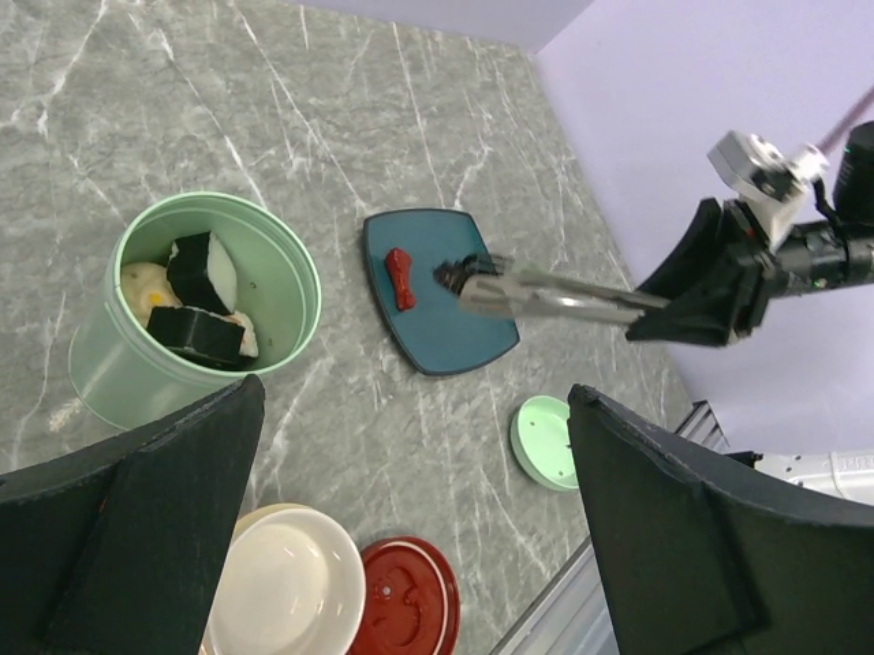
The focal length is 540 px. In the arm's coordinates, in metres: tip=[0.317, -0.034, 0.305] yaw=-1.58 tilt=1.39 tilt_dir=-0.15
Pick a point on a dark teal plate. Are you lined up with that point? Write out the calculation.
Dark teal plate: pixel (444, 340)
Spot straight below the gripper: (159, 508)
Gap right in the image ≈ 0.234 m
Gap up in the image ≈ 0.192 m
Image right, in the arm's axes = (cos(yaw), sin(yaw)) = (cos(-1.58), sin(-1.58)) = (-0.009, -1.000)
Image up, in the arm's axes = (-sin(yaw), cos(yaw)) = (1.000, -0.009)
Move = gap right × image right + gap up × image up = 0.234 × (-0.009, -1.000) + 0.192 × (1.000, -0.009) = (0.190, -0.236) m
New position = tip + move = (0.317, -0.034) + (0.190, -0.236) = (0.507, -0.270) m
Length of the move = √(0.190² + (-0.236)²) = 0.303 m
Lined up (within 0.02 m)? 0.303 ≥ 0.02, so no
